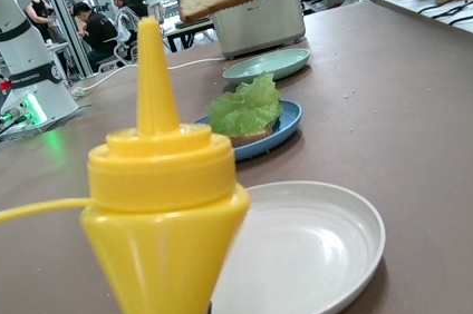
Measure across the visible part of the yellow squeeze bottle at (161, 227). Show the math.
True size ≈ 3.5 cm
Opposite edges: (92, 207), (228, 248)
Size in pixels = sqrt((228 - 92)^2 + (248 - 207)^2) = 142 px
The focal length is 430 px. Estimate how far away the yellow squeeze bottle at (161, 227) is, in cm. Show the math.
Depth = focal length * true size / size in pixels = 430 * 3.5 / 142 = 10.6 cm
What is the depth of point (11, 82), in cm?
110.7
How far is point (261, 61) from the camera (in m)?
1.047
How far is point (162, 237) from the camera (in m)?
0.100
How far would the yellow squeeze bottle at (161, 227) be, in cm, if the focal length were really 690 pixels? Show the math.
Depth = focal length * true size / size in pixels = 690 * 3.5 / 142 = 17.0 cm
